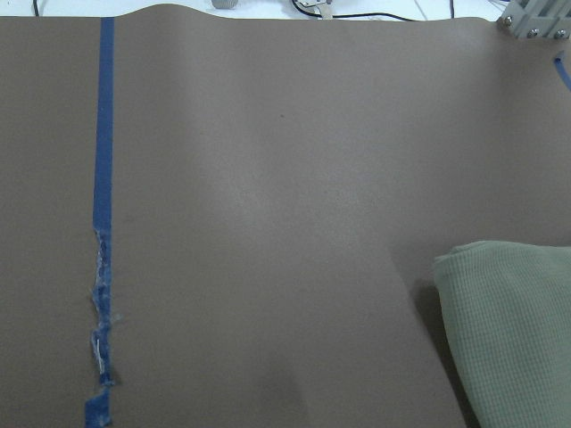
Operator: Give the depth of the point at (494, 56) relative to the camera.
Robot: 38.1 cm.
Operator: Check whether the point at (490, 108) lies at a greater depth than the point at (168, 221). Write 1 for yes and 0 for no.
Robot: 1
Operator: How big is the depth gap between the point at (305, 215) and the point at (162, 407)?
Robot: 6.8 cm.
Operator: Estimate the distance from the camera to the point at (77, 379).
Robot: 19.5 cm.
